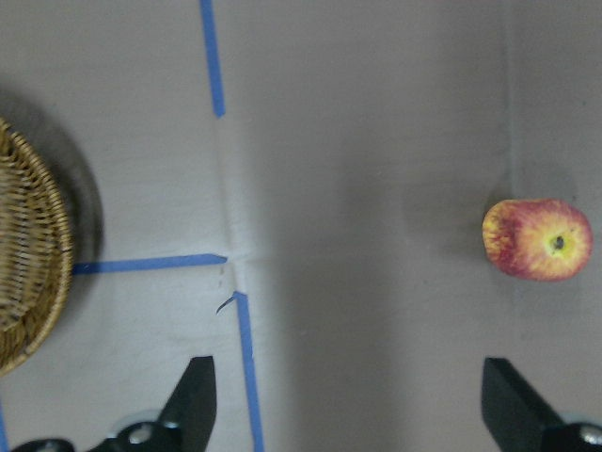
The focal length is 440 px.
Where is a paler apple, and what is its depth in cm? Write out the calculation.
Pixel: (538, 239)
Endpoints: (538, 199), (538, 280)
Size in the image = 280 - 199 = 81 px
Actual size ≈ 6.0 cm
Depth = focal length * actual size / size in the image = 440 * 6.0 / 81 = 32.6 cm
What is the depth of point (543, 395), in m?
0.391
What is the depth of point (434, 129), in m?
0.364
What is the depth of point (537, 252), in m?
0.317
